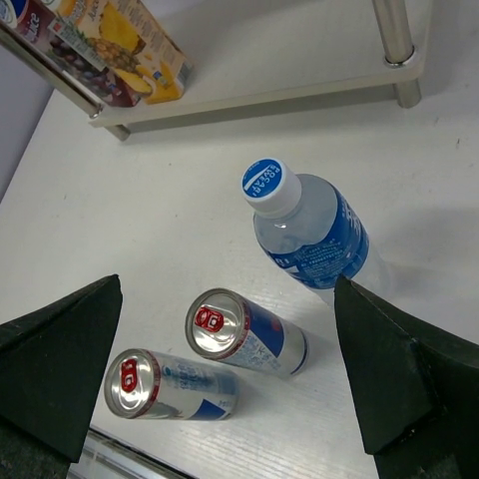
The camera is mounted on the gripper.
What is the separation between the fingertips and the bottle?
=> about 10.0 centimetres
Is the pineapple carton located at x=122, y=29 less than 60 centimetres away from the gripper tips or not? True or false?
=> true
